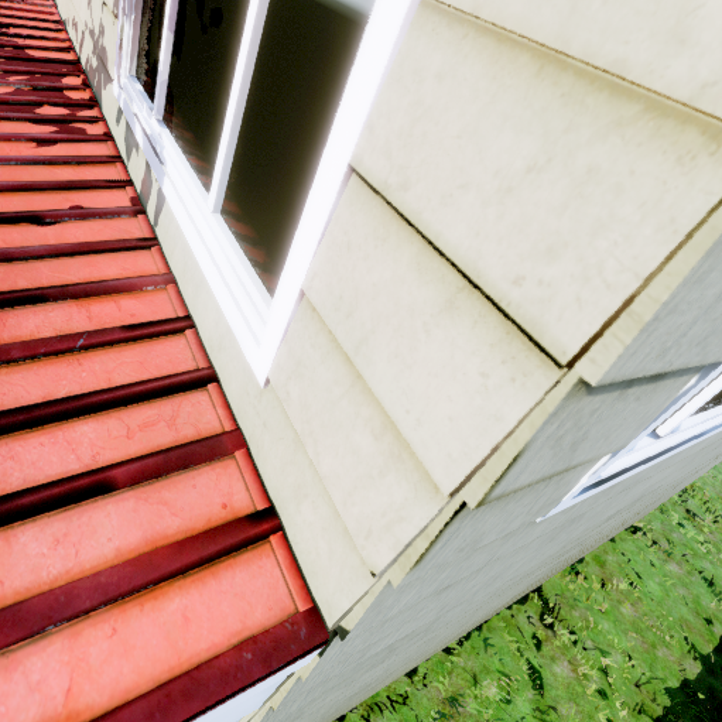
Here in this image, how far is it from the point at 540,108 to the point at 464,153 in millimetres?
104

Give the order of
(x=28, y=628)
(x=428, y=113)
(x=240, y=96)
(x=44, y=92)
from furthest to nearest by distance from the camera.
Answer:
(x=44, y=92)
(x=240, y=96)
(x=28, y=628)
(x=428, y=113)

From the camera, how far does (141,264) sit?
1582 millimetres

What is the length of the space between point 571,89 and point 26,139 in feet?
7.91

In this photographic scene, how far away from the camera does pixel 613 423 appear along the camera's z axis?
743mm

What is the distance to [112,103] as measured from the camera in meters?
2.24

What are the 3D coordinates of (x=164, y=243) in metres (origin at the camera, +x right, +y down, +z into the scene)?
(-0.72, -0.43, 1.65)

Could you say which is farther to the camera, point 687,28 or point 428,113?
point 428,113

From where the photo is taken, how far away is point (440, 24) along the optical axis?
61 centimetres

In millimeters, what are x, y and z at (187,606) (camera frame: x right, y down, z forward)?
(-341, 481, 881)

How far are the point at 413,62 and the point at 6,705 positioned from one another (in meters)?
1.19

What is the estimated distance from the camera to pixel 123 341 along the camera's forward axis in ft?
4.29

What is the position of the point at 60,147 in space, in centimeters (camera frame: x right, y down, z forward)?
(-137, -97, 204)

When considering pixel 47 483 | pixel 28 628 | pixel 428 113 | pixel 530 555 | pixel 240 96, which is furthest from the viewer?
pixel 530 555

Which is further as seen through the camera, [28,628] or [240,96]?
[240,96]

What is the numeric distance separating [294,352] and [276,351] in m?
0.07

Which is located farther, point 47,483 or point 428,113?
point 47,483

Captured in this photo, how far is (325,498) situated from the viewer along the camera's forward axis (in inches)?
35.8

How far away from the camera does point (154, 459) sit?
42.0 inches

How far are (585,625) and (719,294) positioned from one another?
7067 millimetres

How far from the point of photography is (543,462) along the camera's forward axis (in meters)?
0.67

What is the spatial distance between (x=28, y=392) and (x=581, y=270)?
127 cm

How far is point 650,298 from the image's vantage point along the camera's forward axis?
447 mm
